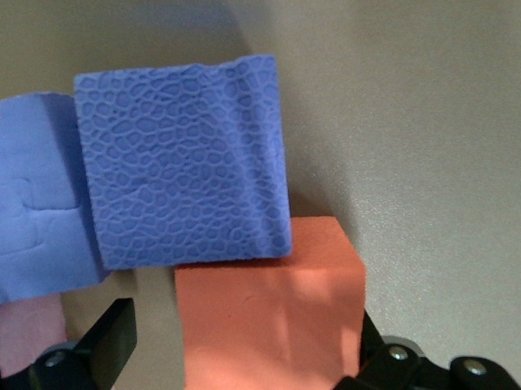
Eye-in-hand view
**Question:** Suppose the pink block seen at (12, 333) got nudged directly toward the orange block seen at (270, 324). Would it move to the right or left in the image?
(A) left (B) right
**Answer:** (B) right

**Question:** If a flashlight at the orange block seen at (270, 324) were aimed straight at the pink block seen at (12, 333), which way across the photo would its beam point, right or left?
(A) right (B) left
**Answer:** (B) left

